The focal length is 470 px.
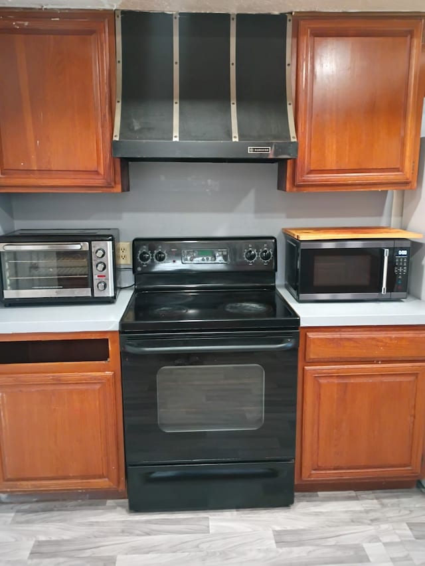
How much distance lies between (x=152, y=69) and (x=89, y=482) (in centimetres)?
183

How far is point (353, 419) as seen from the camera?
208 centimetres

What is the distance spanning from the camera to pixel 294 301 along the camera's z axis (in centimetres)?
221

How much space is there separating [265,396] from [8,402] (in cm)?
108

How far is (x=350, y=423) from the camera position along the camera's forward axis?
2078 mm

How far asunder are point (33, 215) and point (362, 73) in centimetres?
174

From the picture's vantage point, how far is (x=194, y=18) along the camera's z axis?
203cm

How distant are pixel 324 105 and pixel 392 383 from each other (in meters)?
1.27

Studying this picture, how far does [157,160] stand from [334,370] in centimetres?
130

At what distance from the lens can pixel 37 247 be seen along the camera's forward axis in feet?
6.86

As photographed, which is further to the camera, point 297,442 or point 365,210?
point 365,210

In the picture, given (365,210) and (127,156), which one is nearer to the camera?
(127,156)

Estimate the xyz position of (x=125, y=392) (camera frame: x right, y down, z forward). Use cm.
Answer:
(-37, 46, 197)

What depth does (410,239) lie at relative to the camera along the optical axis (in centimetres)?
221

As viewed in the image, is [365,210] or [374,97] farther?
[365,210]

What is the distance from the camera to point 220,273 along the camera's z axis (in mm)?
2434

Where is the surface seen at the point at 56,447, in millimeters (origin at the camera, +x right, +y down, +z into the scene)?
(-674, 710, 2025)

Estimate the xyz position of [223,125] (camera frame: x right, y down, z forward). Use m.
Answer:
(0.05, -0.69, 2.04)

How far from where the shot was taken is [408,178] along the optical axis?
2193mm

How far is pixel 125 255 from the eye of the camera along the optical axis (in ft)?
8.08

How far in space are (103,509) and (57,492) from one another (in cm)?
23
